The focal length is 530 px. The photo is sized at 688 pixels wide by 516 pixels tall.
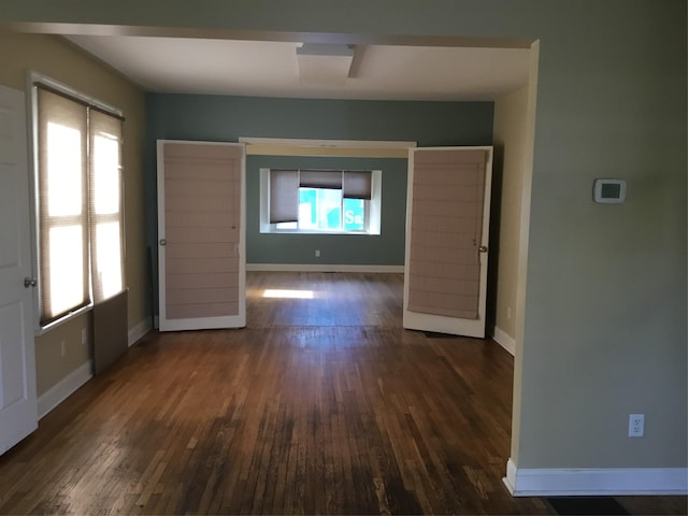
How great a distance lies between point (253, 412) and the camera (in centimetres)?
361

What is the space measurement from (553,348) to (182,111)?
4.62 m

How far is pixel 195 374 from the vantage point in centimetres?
436

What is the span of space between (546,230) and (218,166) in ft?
12.9

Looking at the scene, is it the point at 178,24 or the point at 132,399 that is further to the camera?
the point at 132,399

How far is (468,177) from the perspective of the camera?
5496mm

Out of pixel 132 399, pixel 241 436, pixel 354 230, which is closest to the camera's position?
pixel 241 436

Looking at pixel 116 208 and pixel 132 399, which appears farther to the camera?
pixel 116 208

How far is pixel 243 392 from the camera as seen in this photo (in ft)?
13.0

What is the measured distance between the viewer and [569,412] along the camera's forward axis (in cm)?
263

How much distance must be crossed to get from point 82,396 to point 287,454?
1.77 m

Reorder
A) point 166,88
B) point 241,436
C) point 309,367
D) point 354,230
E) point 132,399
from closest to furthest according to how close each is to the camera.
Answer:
point 241,436 → point 132,399 → point 309,367 → point 166,88 → point 354,230

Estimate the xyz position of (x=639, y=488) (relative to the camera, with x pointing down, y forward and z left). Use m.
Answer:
(1.15, 2.67, -1.47)

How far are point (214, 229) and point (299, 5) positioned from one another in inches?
143

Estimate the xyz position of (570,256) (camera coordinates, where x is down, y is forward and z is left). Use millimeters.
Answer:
(-8, 2541, -1077)

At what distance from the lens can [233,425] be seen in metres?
3.39

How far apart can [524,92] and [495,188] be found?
1.10 metres

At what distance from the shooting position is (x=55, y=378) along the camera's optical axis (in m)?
3.67

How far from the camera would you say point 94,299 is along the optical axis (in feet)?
13.7

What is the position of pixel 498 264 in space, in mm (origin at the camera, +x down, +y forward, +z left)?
(74, 5688, -1643)

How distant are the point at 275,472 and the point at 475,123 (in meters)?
4.42

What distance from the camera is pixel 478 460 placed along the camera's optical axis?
2990 mm

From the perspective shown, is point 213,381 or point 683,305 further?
point 213,381
